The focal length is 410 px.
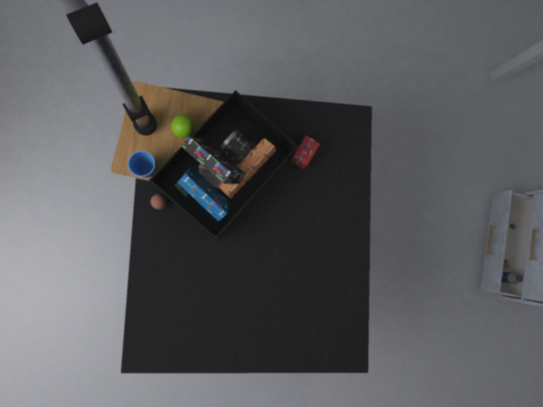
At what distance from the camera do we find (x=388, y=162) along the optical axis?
212.4 cm

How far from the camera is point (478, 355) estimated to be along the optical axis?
2.086 metres

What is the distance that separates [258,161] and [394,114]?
1201 mm

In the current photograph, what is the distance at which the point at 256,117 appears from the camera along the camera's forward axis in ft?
4.258

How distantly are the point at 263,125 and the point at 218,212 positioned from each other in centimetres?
32.7

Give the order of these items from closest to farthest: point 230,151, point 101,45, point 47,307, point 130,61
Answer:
1. point 101,45
2. point 230,151
3. point 47,307
4. point 130,61

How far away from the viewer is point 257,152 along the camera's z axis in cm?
124.5

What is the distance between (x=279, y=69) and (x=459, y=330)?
5.320ft

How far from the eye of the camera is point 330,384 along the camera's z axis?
196.5cm

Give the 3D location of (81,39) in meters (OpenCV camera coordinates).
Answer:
(-0.342, -0.296, 0.736)

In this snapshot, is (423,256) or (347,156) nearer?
(347,156)

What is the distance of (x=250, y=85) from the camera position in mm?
2061

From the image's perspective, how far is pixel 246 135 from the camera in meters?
1.362

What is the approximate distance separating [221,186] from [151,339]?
1.703 ft

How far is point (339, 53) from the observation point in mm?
2148

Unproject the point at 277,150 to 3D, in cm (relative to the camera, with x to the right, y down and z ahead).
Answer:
(2.2, -17.9, 137.2)

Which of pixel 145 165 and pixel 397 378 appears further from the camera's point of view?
pixel 397 378
